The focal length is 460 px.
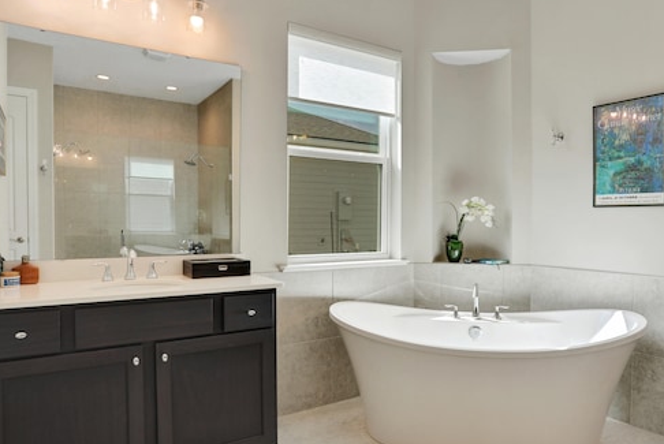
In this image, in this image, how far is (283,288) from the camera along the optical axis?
3.01 m

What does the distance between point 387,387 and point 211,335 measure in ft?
3.17

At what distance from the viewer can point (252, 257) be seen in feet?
9.60

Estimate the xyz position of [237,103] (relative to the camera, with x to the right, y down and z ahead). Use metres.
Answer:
(-0.58, -0.73, 2.84)

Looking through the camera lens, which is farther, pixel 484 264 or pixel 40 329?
pixel 484 264

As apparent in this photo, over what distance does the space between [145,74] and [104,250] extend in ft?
3.22

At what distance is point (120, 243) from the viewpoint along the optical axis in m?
2.53

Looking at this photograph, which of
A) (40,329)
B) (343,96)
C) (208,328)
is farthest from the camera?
(343,96)

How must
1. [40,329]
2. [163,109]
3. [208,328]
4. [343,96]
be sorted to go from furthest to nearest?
[343,96] → [163,109] → [208,328] → [40,329]

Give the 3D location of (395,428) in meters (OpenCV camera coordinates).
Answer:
(0.35, 1.11, 2.48)

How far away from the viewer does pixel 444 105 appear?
3.58 m

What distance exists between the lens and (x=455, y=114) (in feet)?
11.9

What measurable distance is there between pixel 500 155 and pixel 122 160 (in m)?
2.62

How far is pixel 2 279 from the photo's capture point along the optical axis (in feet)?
6.99

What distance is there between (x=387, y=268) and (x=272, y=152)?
3.96 feet

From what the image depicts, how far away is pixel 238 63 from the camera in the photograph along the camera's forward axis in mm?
2857

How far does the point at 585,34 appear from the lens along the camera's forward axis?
3000mm

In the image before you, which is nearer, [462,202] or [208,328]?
[208,328]

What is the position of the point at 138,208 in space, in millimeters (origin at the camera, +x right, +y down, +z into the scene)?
(-1049, -76, 2575)

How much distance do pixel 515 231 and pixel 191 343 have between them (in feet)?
7.90

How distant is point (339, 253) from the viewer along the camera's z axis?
11.2ft

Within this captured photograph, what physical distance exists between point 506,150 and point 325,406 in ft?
7.48
